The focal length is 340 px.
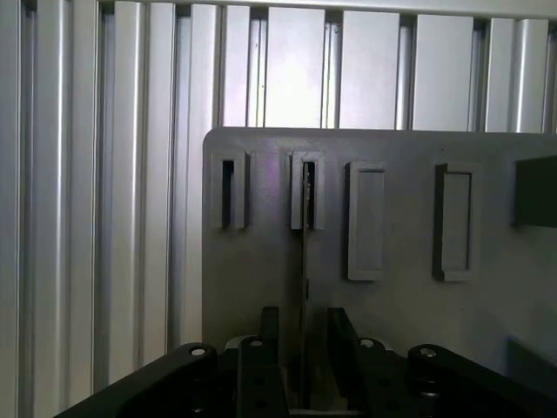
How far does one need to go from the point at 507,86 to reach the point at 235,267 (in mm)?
175

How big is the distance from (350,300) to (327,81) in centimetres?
11.6

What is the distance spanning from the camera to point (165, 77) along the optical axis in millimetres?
181

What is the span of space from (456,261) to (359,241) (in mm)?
50

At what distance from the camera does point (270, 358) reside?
97 millimetres

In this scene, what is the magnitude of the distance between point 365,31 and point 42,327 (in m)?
0.235

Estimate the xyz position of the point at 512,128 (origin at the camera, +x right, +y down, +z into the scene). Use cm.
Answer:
(12.7, -4.6, 18.4)

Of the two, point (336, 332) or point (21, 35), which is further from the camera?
point (21, 35)

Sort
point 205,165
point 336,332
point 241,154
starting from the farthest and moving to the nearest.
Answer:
point 205,165 > point 241,154 > point 336,332

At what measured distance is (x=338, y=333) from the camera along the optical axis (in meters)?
0.124

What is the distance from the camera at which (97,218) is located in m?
0.184

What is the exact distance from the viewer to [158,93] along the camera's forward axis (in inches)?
7.12

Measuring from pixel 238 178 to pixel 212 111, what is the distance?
0.169 ft

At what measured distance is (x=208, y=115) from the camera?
0.181 m

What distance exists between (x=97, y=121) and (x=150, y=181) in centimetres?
4.3

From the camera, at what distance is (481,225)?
17.6 cm

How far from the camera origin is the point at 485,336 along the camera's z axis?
178mm

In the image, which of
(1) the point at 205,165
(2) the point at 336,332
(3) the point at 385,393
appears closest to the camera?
(3) the point at 385,393

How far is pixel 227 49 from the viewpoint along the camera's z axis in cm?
18.1

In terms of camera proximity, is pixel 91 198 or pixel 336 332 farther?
pixel 91 198

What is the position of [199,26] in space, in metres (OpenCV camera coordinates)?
(-0.041, -0.099, 0.180)

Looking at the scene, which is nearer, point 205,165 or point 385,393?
point 385,393

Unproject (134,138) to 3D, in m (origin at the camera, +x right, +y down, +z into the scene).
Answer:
(-0.076, -0.040, 0.181)
